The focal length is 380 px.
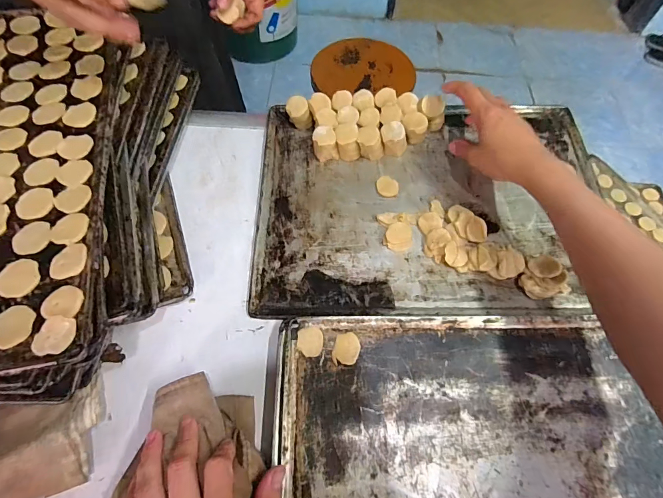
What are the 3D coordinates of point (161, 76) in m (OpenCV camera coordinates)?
(-0.226, -0.229, 0.500)

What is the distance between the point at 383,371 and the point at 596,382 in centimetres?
21.7

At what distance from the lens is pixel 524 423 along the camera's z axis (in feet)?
1.21

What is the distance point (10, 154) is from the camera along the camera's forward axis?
1.231 ft

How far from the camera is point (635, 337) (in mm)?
308

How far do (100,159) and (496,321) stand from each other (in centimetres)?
43.7

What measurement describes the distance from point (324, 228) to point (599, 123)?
182.2 cm

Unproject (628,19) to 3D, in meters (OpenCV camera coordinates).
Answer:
(1.606, -1.239, 2.029)

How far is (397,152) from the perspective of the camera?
0.53 meters

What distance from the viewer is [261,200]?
49.8 centimetres

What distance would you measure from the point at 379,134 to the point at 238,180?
20.1 centimetres

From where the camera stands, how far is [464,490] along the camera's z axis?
0.34 metres

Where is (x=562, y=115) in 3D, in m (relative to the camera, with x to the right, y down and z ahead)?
(0.346, -0.199, 0.561)

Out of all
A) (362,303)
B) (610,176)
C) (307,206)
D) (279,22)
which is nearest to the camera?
(362,303)

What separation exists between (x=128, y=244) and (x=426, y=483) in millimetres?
364

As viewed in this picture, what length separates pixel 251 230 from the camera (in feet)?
1.57

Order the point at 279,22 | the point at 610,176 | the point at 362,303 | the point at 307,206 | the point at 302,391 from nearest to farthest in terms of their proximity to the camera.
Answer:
the point at 302,391 < the point at 362,303 < the point at 307,206 < the point at 610,176 < the point at 279,22

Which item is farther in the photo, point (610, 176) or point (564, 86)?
point (564, 86)

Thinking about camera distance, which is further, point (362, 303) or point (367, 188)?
point (367, 188)

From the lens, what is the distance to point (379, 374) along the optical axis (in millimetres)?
386

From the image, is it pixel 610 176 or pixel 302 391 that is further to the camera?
pixel 610 176

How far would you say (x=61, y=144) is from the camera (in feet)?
1.23

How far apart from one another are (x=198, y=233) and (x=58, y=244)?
0.545 ft
